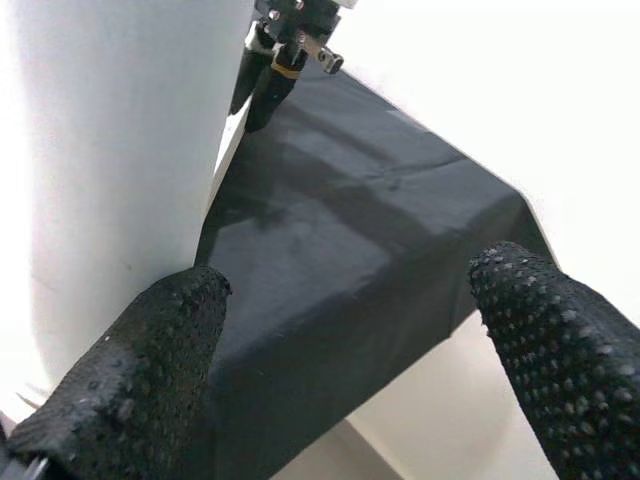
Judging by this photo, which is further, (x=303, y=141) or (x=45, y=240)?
(x=303, y=141)

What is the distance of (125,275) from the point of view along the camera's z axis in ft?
0.275

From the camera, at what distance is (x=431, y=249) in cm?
37.5

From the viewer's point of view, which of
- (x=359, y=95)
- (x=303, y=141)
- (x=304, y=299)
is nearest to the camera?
(x=304, y=299)

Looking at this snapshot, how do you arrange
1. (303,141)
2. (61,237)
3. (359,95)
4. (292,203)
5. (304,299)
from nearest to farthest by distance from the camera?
(61,237) < (304,299) < (292,203) < (303,141) < (359,95)

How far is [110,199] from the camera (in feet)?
0.250

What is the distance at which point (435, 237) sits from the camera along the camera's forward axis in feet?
1.277

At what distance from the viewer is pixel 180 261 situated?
88 mm

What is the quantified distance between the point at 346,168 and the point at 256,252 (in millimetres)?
176

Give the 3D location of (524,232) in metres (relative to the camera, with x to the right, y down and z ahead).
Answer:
(0.289, -0.010, 0.577)

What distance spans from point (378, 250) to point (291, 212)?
7.8cm

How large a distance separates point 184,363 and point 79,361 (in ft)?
0.054

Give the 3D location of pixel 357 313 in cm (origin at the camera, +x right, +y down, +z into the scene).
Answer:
(2.6, 5.4, 29.6)

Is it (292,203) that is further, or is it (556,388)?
(292,203)

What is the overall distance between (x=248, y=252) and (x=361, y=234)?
4.06 inches

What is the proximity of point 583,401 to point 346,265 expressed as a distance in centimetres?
24.7

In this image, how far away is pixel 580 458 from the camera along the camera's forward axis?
0.062 metres

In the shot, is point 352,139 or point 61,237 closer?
point 61,237

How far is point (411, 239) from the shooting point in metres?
0.369

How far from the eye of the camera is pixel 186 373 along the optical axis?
73 mm

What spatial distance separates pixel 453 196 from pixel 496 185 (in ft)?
0.354

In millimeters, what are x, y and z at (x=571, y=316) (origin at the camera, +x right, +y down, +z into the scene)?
(41, 13, 67)

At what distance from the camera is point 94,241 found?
8.0 cm
